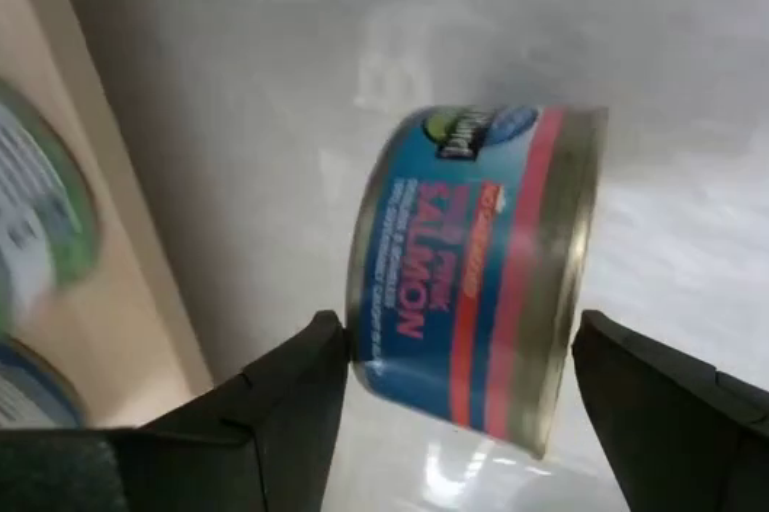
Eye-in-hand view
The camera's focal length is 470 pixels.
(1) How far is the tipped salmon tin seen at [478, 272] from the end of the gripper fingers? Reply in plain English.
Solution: Straight-line range from the fingertips to the tipped salmon tin seen at [478, 272]: 2.8 cm.
